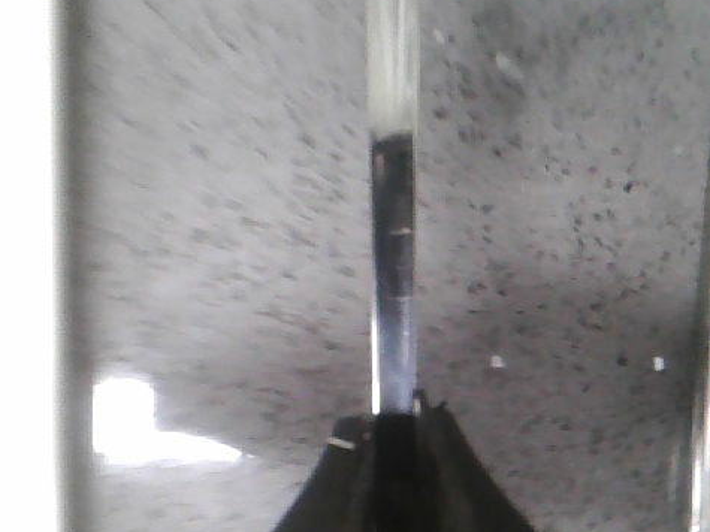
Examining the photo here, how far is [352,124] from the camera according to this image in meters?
0.172

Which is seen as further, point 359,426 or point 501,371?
point 501,371

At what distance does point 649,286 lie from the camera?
0.175 metres

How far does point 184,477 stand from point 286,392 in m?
0.031

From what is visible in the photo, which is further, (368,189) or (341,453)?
(368,189)

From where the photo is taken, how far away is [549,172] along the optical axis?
17.3 cm

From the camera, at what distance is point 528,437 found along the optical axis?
0.175 m

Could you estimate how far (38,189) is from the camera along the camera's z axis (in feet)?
0.549

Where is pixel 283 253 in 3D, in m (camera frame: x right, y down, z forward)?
(-0.017, -0.003, 0.172)

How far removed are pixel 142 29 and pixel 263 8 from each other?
2.8 cm

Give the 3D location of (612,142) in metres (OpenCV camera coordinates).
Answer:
(0.061, -0.029, 0.173)

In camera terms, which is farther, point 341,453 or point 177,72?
point 177,72

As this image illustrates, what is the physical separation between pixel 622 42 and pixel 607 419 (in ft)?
0.294

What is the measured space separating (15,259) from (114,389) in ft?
0.119

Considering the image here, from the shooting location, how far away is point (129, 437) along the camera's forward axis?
0.567 ft

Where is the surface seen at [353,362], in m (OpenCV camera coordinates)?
(0.000, 0.023, 0.174)

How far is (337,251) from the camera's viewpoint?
17.3 cm

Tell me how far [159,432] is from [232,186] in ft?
0.196

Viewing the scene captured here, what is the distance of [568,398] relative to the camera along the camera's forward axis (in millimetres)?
175

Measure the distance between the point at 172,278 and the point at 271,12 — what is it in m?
0.065

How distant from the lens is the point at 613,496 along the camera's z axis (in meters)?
0.176
